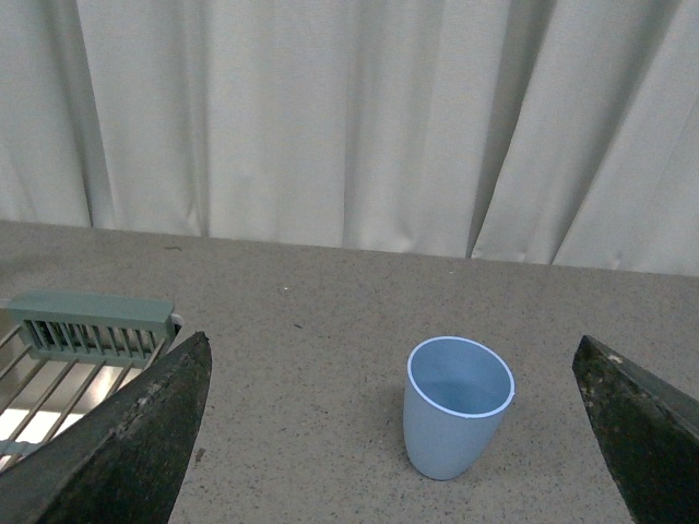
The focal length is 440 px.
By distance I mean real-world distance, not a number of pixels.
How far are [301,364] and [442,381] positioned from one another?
0.158m

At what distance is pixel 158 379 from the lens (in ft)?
0.263

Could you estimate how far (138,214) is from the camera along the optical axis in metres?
0.671

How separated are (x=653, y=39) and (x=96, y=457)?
651 millimetres

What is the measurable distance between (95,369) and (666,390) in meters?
0.535

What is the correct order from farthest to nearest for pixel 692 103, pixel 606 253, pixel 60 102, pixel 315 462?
1. pixel 606 253
2. pixel 60 102
3. pixel 692 103
4. pixel 315 462

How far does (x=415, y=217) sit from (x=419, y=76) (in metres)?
0.193

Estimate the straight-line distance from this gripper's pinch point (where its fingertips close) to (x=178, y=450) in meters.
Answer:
0.050

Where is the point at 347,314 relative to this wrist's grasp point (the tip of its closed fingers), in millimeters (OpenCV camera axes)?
(-12, 38, 435)

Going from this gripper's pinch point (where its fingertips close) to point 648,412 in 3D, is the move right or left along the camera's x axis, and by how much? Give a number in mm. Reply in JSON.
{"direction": "right", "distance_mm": 43}

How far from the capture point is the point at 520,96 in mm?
548

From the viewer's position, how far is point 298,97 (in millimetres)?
553

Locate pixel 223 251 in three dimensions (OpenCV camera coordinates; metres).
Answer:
(-0.185, -0.025, 0.643)

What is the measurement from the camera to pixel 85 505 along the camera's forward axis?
61 mm

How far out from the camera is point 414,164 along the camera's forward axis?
594 millimetres

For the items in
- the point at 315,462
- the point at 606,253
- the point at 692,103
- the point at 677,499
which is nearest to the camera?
the point at 677,499

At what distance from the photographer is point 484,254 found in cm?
65.9

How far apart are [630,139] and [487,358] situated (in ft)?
1.269

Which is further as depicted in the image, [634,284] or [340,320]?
[634,284]

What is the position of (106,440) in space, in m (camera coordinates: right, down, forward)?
(-0.037, 0.026, 0.066)

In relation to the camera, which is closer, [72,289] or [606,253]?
[72,289]

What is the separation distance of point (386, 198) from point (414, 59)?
7.28 inches

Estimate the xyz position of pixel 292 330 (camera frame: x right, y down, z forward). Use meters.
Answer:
(-0.066, 0.071, 0.509)

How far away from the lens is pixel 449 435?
310 millimetres

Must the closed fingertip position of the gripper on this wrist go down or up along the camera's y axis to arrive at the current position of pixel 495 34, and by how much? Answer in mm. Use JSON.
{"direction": "up", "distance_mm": 286}

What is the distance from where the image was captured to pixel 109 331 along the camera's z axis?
1.626ft

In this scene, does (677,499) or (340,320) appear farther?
(340,320)
